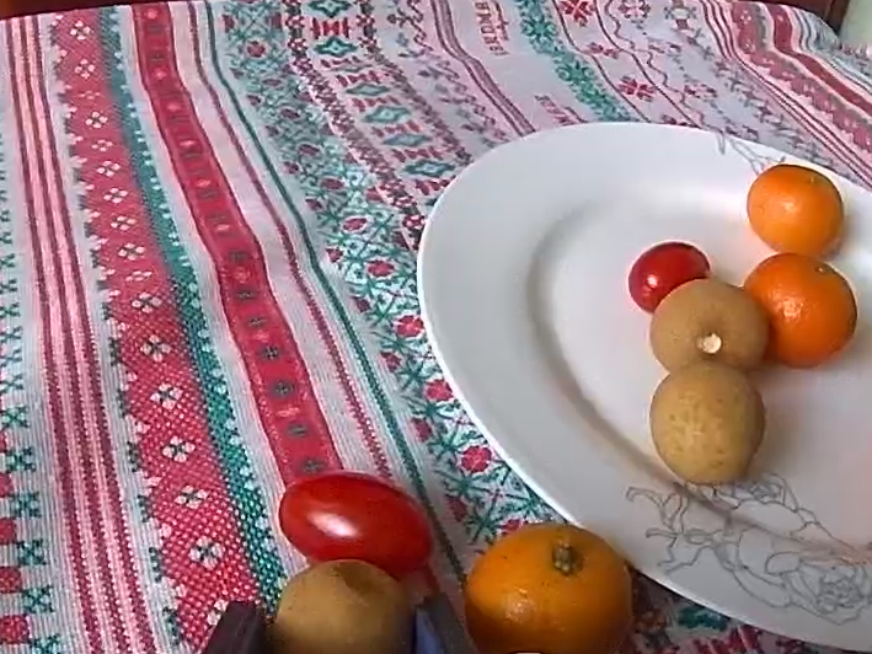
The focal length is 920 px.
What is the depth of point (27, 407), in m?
0.198
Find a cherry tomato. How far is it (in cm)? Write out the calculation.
Position in the image: (328, 516)
Endpoints: (279, 505), (429, 536)
Apparent span = √((429 - 279)² + (536 - 505)²) = 153 px
Physical span ≈ 3.0 cm
Depth = focal length · physical span / apparent span = 920 · 3.0 / 153 = 18.0 cm
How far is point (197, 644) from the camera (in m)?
0.169
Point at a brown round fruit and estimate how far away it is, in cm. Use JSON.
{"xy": [704, 322], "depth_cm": 21.0}
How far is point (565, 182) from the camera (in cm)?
27.3
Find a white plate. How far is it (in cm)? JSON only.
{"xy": [827, 550], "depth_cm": 18.7}
